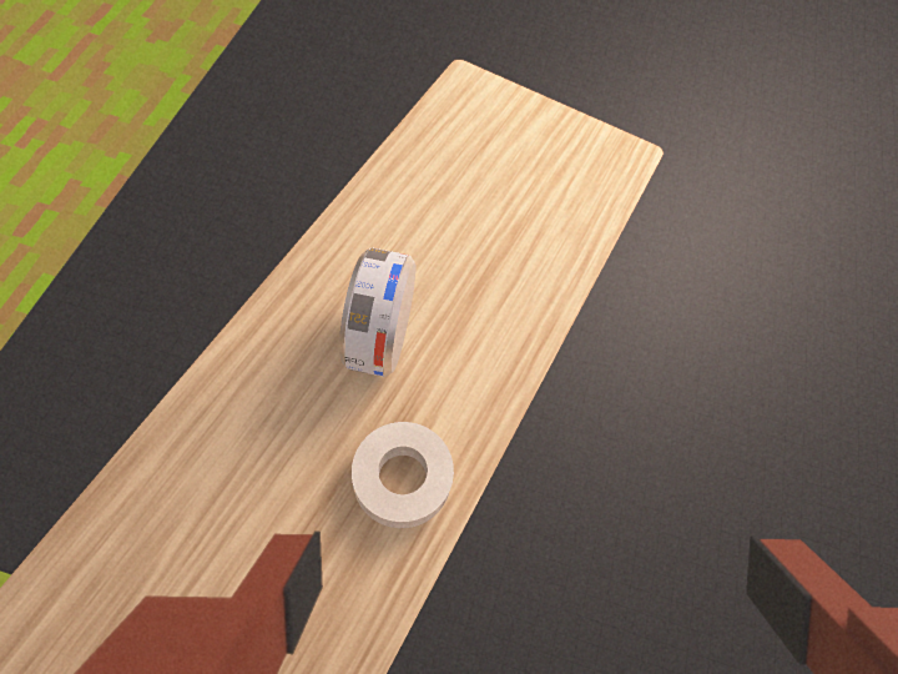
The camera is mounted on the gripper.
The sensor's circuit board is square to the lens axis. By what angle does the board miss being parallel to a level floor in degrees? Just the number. 29
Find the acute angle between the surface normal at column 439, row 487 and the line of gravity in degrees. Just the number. 0
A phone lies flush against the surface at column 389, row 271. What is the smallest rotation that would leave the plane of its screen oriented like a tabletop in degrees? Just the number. 10
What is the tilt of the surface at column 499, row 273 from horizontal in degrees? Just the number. 0
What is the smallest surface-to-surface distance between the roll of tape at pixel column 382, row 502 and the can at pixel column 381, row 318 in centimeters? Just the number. 3.2
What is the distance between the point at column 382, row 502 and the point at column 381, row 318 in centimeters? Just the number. 11.6
